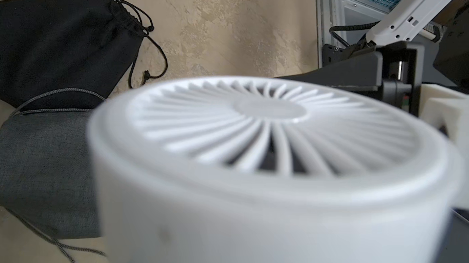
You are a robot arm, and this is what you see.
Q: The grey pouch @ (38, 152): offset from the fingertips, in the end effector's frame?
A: 27.8 cm left, 7.5 cm down, 17.1 cm forward
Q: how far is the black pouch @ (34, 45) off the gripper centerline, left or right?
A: 30.0 cm left
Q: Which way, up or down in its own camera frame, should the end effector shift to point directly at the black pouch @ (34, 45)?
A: up
